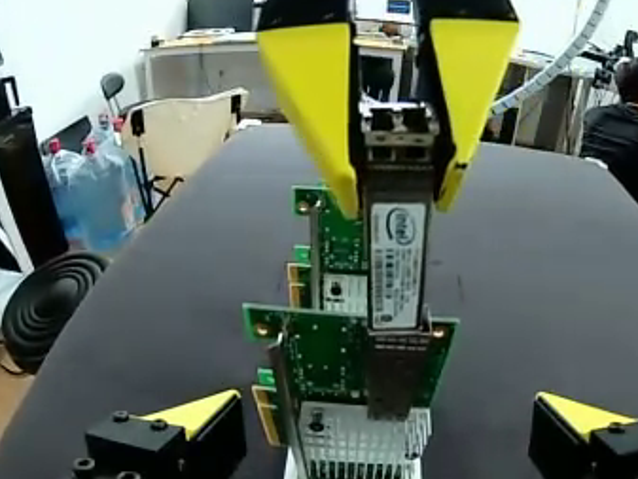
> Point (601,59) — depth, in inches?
approx. 67.4 in
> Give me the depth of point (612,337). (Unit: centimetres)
approx. 27.8 cm
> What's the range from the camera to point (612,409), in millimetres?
approx. 218 mm
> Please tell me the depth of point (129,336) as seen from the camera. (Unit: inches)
approx. 11.8 in
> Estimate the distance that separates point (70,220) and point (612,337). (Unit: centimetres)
approx. 200.4 cm
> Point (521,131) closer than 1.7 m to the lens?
no
